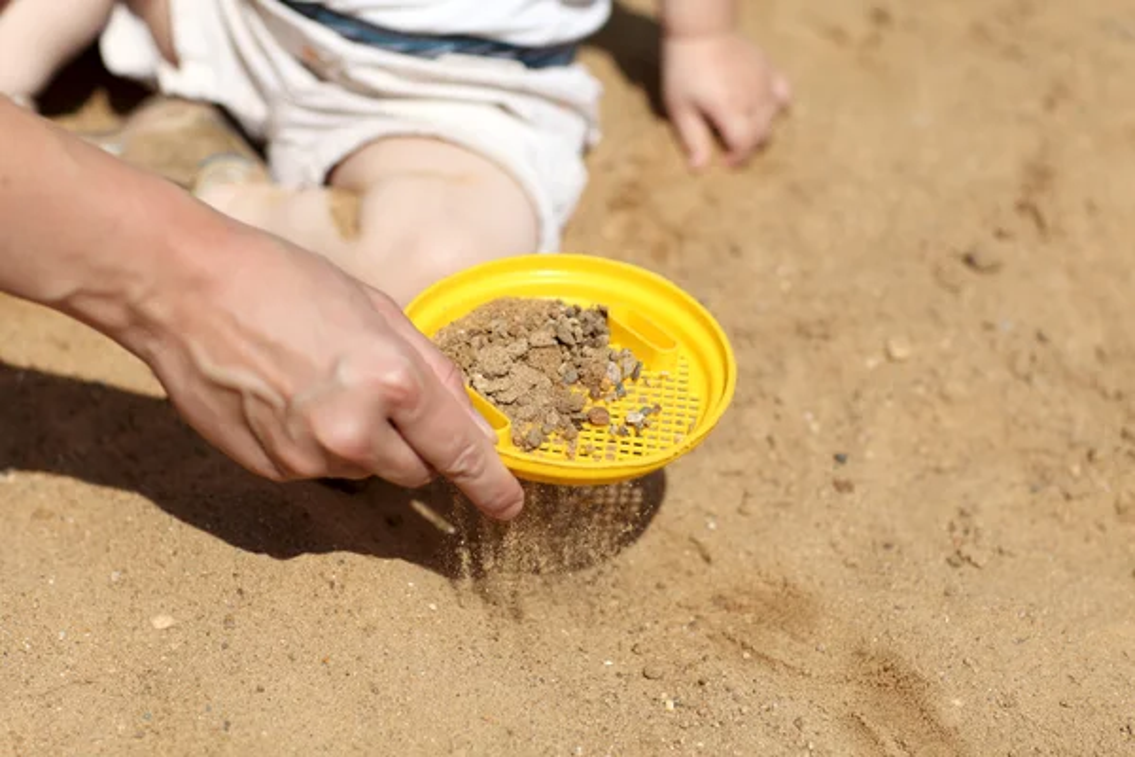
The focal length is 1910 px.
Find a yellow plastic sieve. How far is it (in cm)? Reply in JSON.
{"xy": [634, 326], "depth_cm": 85.4}
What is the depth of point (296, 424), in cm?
72.5
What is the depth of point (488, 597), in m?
0.85
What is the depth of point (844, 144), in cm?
112.6
